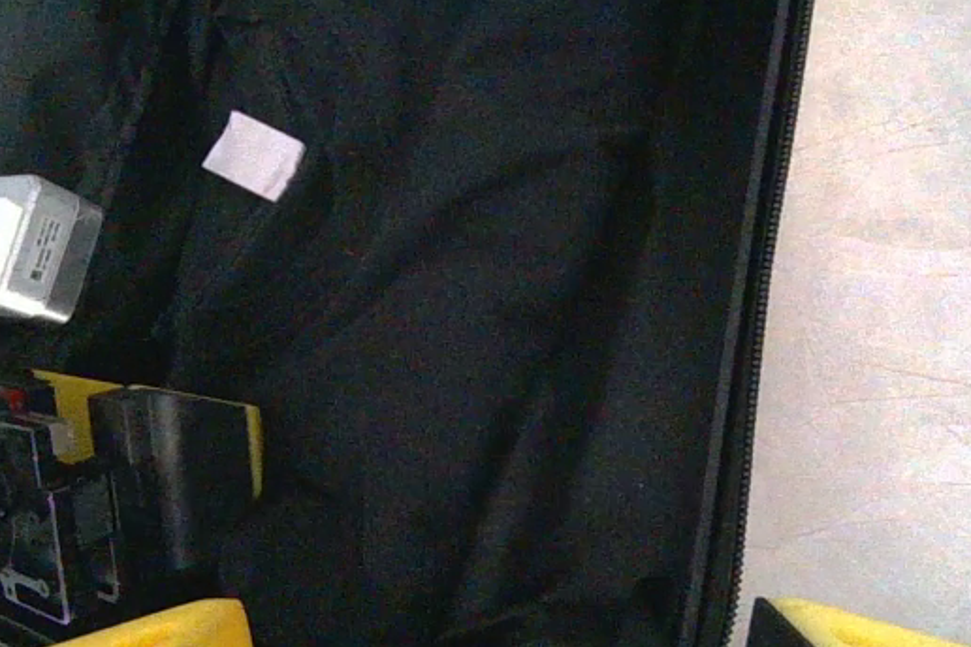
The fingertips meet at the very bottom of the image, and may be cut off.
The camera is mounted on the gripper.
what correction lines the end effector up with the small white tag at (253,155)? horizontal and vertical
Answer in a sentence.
Before approaching the small white tag at (253,155), the arm must first move 11.6 cm to the left and 0.4 cm up.
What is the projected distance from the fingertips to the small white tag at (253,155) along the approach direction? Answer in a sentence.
Ignoring sideways offset, the small white tag at (253,155) is ahead of the fingertips along the approach axis by 29.3 cm.
